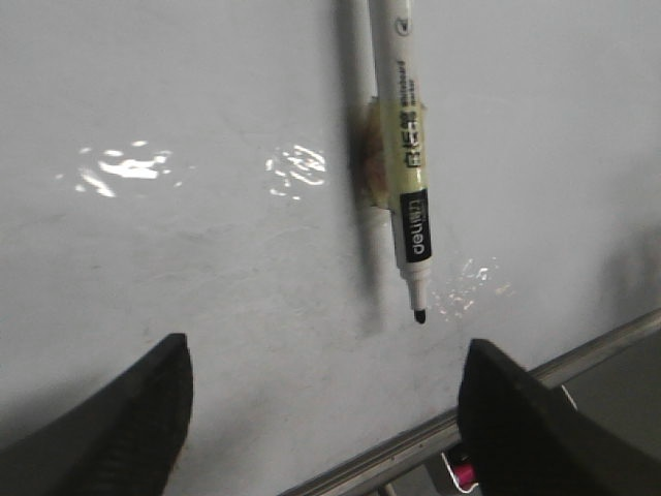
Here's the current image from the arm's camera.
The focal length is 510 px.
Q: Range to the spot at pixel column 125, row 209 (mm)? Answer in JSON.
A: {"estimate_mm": 150}
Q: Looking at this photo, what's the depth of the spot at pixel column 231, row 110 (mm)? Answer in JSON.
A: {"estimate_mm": 162}
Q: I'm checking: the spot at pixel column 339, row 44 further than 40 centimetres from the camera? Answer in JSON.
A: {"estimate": false}
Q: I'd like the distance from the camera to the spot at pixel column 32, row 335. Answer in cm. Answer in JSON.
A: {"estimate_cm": 14.0}
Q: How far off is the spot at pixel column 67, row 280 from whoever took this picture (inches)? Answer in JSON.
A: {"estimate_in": 5.6}
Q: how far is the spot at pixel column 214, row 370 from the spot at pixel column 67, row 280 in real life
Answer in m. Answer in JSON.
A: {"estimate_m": 0.055}
